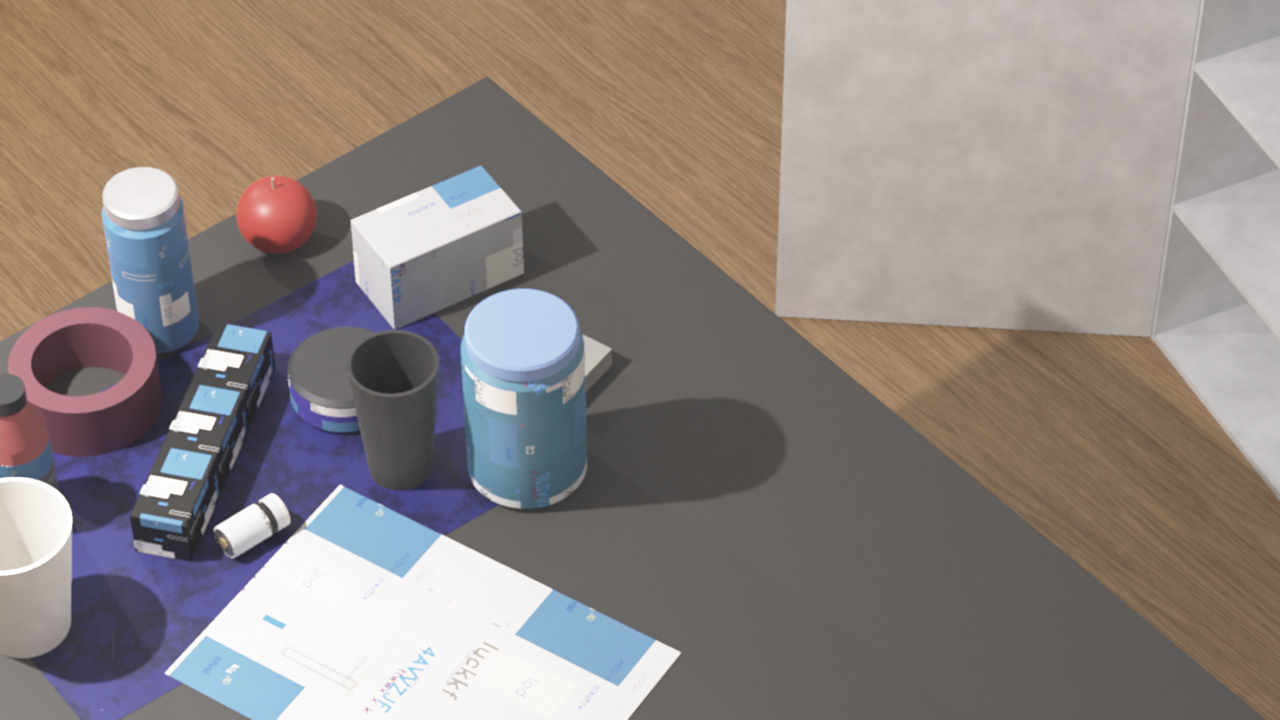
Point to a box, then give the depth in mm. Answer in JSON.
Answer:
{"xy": [438, 247], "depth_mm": 2651}

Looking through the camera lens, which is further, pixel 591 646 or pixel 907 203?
pixel 907 203

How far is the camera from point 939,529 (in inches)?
100.13

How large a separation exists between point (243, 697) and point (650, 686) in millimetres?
285

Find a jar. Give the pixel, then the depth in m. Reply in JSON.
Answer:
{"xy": [524, 398], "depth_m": 2.465}

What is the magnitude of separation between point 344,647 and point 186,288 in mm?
334

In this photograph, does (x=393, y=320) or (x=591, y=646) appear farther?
(x=393, y=320)

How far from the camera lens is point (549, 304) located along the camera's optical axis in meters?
2.492

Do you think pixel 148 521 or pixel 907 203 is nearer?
pixel 148 521

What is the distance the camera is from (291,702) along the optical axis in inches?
95.82

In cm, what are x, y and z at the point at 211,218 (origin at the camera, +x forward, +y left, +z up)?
(386.4, 47.5, 15.7)

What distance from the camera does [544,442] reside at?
250.2 centimetres

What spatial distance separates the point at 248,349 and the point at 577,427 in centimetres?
27.2

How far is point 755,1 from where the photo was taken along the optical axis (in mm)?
4117

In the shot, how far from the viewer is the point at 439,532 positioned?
2542 mm

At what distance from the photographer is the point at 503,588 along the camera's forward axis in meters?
2.505

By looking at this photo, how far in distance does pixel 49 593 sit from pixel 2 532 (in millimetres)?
74

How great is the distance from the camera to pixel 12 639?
2443 millimetres

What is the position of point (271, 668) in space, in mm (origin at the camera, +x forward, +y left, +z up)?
(2455, 260, -217)
